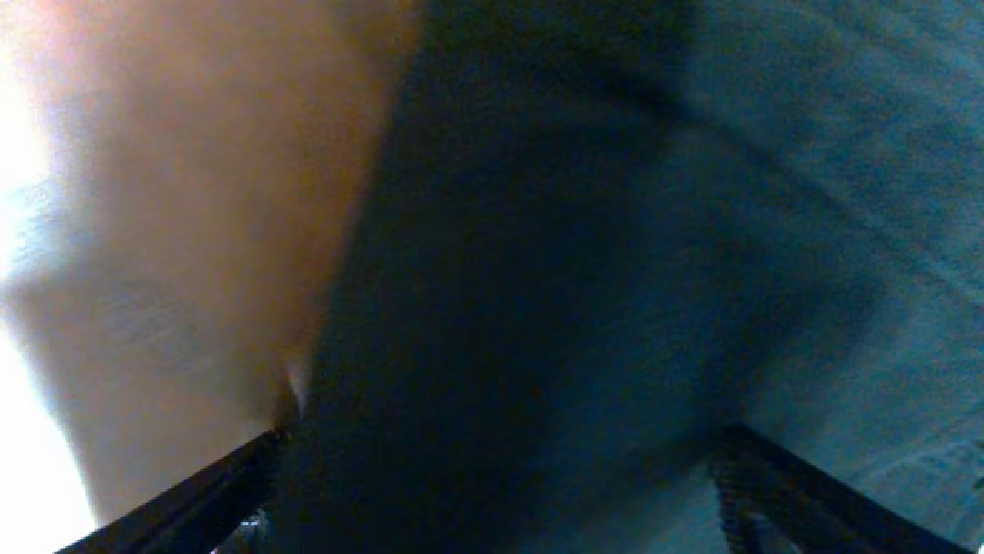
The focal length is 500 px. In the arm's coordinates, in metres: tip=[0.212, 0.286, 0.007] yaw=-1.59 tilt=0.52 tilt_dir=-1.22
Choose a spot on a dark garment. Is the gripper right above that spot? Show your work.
Dark garment: pixel (668, 256)
Where the gripper would land: (466, 425)
Error right in the image ≈ 0.043 m
Error up in the image ≈ 0.034 m
Image right, in the arm's axes = (cos(yaw), sin(yaw)) = (cos(-1.59), sin(-1.59)) = (-0.019, -1.000)
Image up, in the arm's axes = (-sin(yaw), cos(yaw)) = (1.000, -0.019)
Move = error right × image right + error up × image up = 0.043 × (-0.019, -1.000) + 0.034 × (1.000, -0.019) = (0.033, -0.044) m
Goal = tip + move = (0.212, 0.286) + (0.033, -0.044) = (0.245, 0.242) m
Length of the move = √(0.033² + (-0.044)²) = 0.055 m
Lined up (within 0.02 m)? 0.055 ≥ 0.02, so no
